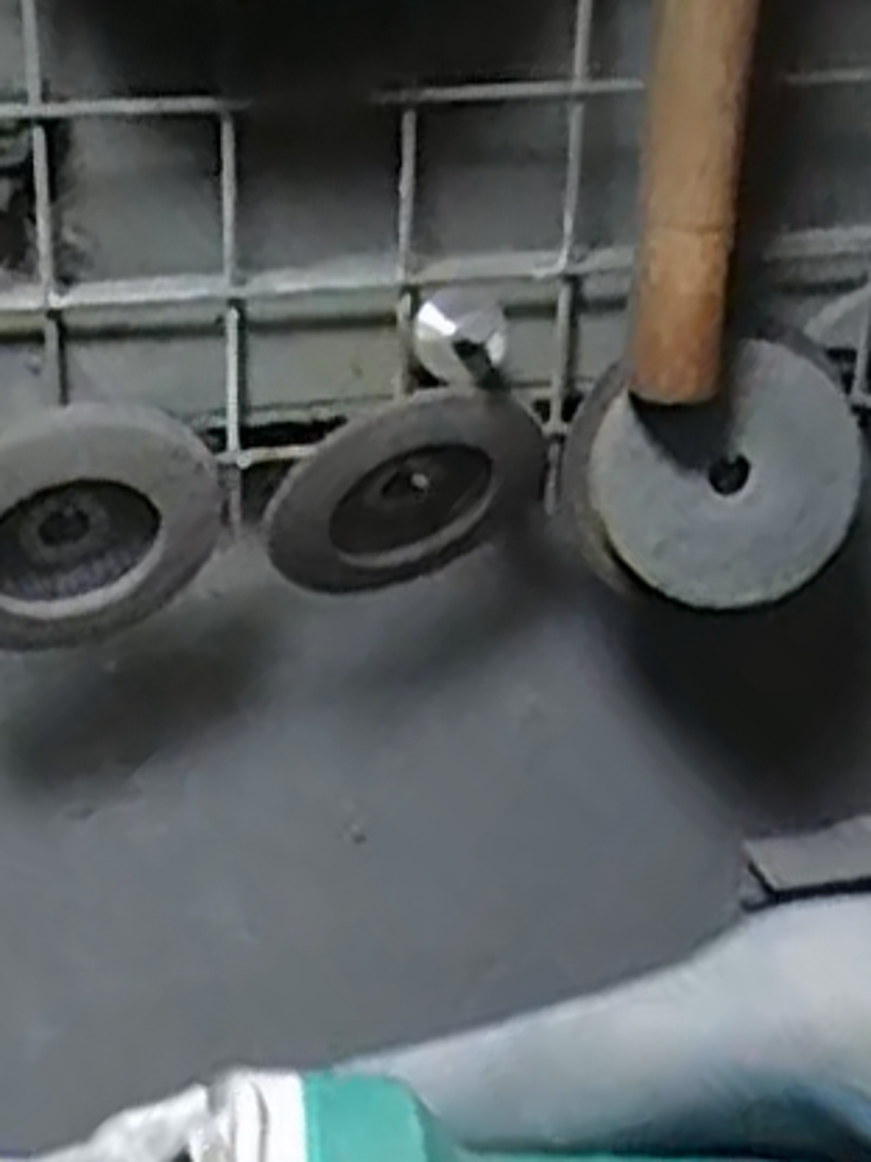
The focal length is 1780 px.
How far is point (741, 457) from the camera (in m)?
0.59
